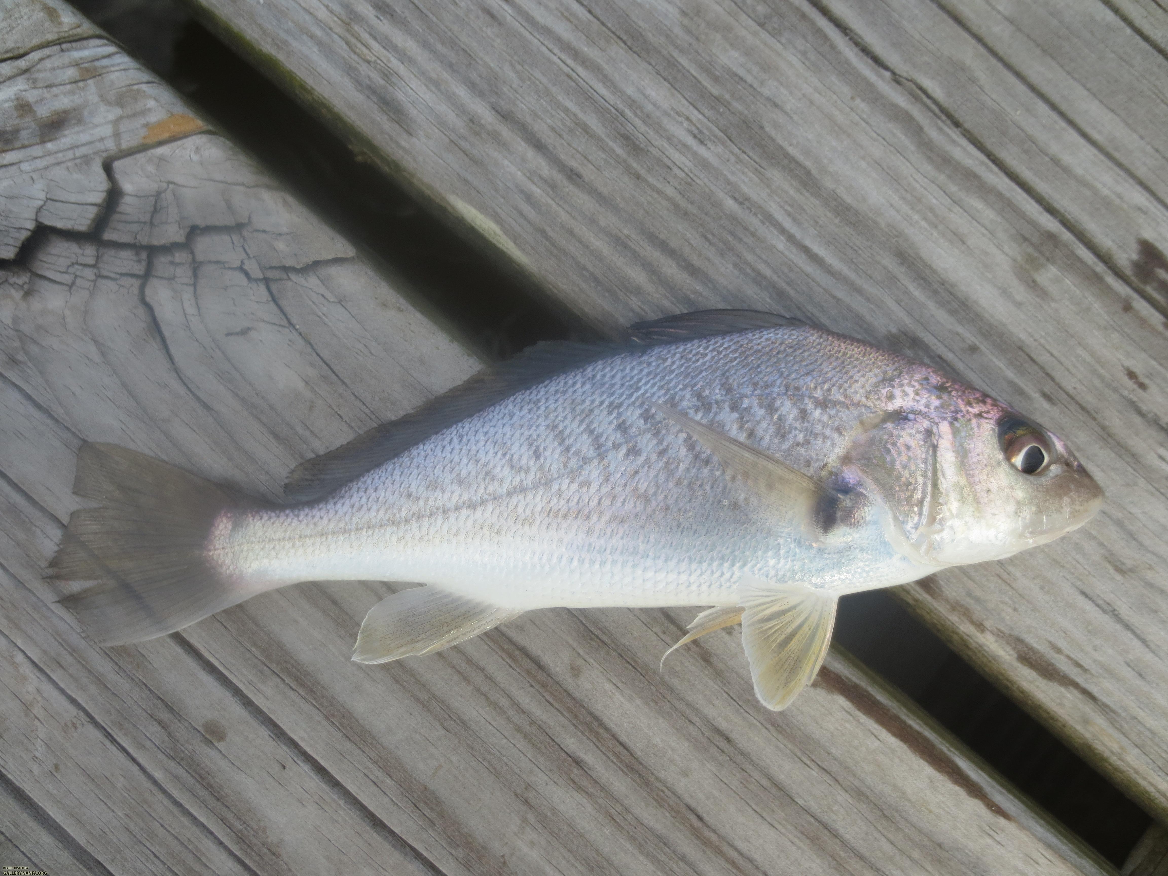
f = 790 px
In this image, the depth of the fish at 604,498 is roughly 17.0 cm.
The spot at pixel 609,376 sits 17.5 cm from the camera.
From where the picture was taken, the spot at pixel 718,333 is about 17.9 cm away.
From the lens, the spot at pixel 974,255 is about 19.8 cm away.
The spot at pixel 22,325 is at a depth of 20.4 cm.
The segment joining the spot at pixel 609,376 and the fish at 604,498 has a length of 2.7 cm.
